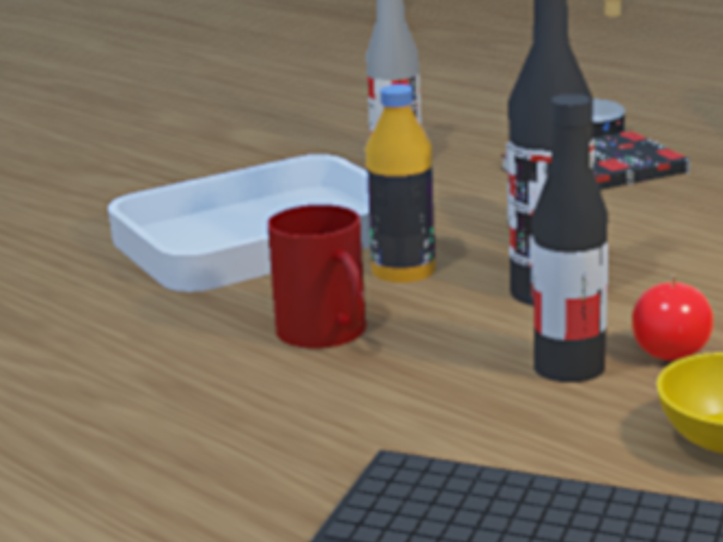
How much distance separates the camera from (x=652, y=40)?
216.8 cm

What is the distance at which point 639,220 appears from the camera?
146.5 centimetres

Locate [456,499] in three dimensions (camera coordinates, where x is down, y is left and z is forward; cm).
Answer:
(15.6, -6.5, 95.8)

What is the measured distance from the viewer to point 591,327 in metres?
1.124

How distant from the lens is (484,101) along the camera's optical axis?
1903mm

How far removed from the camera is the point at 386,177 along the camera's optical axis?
1309 millimetres

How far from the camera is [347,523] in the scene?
94.3cm

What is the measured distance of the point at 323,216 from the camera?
1.260 meters

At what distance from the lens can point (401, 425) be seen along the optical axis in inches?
42.99

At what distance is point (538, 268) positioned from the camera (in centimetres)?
111.8
